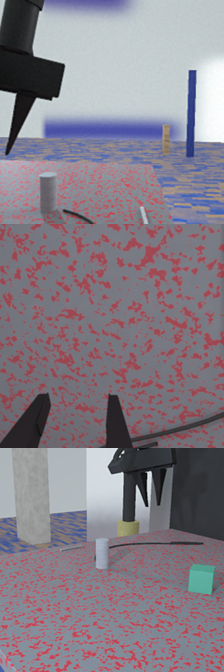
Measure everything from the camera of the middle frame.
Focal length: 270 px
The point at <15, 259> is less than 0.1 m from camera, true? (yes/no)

no

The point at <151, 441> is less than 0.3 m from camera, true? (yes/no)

no

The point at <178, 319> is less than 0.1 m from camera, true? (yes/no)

no

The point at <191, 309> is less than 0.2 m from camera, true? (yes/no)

no

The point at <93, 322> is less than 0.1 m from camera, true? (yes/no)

no

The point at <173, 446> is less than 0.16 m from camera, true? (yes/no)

no

